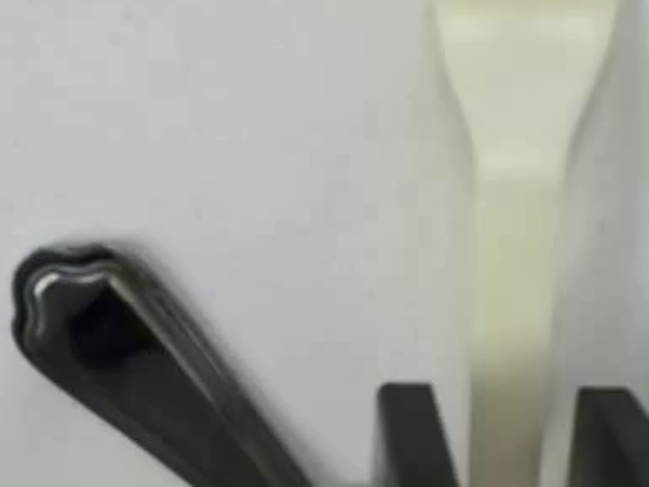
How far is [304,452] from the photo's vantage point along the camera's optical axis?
0.192 meters

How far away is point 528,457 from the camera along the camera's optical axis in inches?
7.12

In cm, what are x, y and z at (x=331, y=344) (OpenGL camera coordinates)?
(0.1, -1.5, -18.6)

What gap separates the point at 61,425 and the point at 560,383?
0.078 metres

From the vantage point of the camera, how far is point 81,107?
0.180 m

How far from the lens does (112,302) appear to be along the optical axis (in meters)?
0.184

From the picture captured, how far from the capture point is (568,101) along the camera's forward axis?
168 millimetres

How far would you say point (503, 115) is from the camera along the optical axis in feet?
0.556

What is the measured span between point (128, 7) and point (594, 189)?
7.0 cm

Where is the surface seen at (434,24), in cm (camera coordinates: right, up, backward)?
(1.5, 2.9, -17.1)

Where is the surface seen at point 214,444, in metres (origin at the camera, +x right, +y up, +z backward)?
(-0.017, -0.031, -0.189)

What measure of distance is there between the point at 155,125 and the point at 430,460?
0.066 m

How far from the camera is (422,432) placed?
0.500 ft

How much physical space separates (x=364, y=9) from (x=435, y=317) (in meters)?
0.045

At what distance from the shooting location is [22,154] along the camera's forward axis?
182mm

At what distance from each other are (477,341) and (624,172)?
3.1 centimetres

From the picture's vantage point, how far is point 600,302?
0.180 m

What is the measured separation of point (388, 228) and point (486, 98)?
0.024 metres
